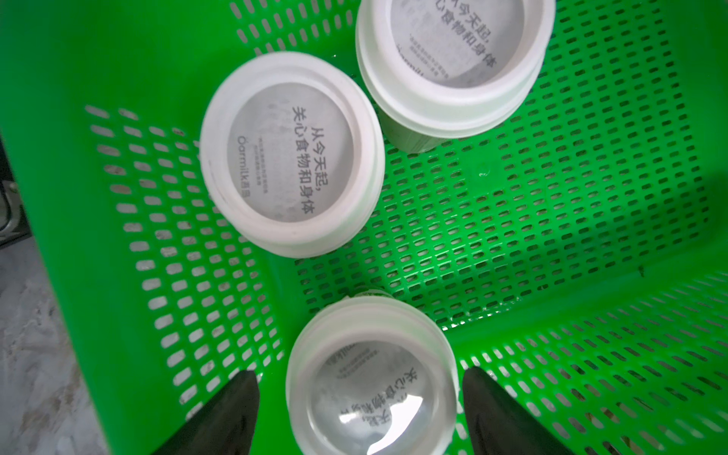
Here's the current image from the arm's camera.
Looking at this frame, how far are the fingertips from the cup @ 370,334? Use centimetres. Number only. 1.9
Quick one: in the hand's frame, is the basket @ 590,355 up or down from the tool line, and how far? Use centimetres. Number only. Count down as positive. 2.6
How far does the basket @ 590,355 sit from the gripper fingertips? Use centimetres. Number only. 13.0
